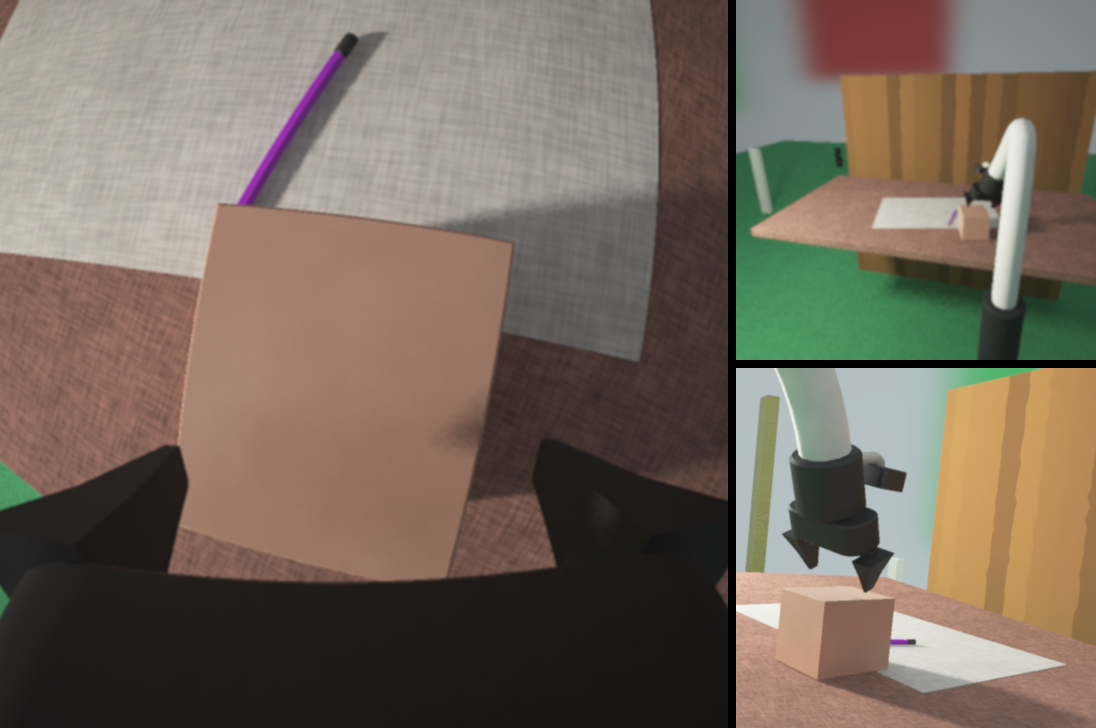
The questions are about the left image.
depth diff the pencil seen at [297, 118] - the box seen at [340, 387]:
8 cm.
camera range to the spot at [294, 384]:
12 cm.
closer to viewer the spot at [716, 25] vs the spot at [475, 411]:
The spot at [475, 411].
the spot at [167, 255] depth from viewpoint:
21 cm.
front-most of the spot at [134, 167], the spot at [586, 81]:
The spot at [586, 81].
